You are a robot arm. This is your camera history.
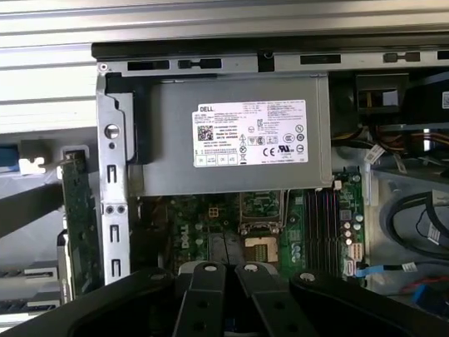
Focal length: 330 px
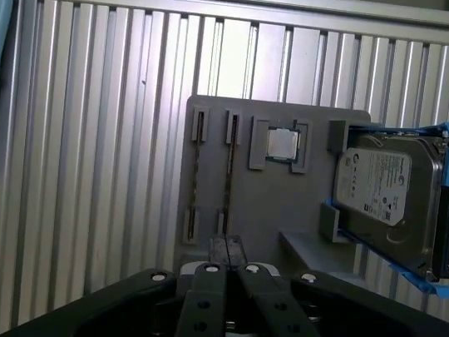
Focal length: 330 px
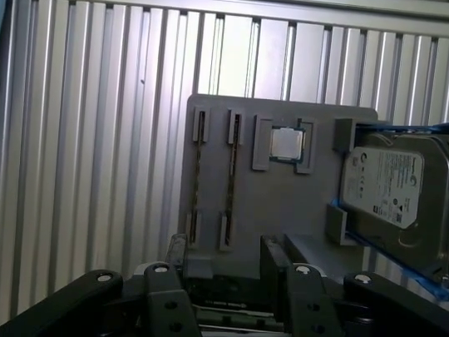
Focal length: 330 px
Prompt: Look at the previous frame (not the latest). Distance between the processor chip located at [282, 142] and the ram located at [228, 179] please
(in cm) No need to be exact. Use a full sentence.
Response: From the processor chip located at [282, 142] to the ram located at [228, 179] it is 7cm.

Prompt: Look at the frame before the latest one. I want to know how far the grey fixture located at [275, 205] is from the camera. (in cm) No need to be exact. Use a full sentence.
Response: The range from the camera to the grey fixture located at [275, 205] is 37cm.

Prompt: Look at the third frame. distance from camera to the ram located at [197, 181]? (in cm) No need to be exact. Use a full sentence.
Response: The ram located at [197, 181] has a depth from the camera of 35cm.

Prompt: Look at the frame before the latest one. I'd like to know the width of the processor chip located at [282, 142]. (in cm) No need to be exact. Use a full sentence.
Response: In reality, the processor chip located at [282, 142] is 3cm wide.

